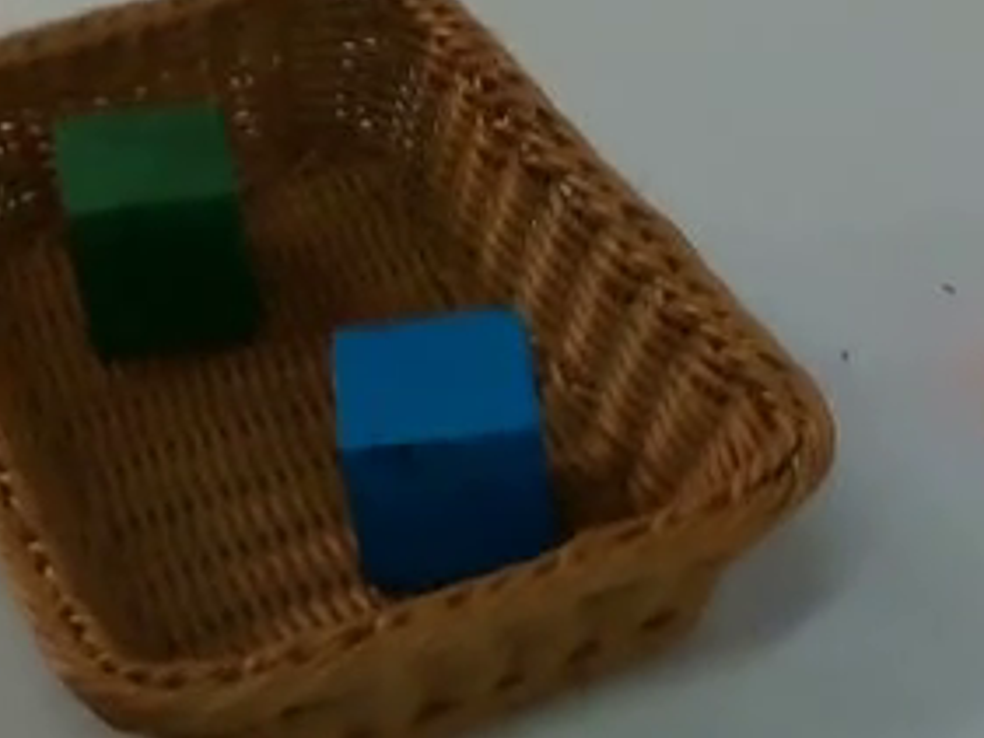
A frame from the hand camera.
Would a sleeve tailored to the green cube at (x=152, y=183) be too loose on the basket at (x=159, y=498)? No
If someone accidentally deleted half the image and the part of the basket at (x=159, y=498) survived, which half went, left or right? Right
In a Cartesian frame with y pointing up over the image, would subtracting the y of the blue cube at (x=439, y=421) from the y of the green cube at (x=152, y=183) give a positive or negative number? Positive
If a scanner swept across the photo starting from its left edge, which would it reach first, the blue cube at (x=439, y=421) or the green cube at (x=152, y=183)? The green cube
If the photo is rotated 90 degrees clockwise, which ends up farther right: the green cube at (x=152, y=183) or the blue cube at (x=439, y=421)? The green cube
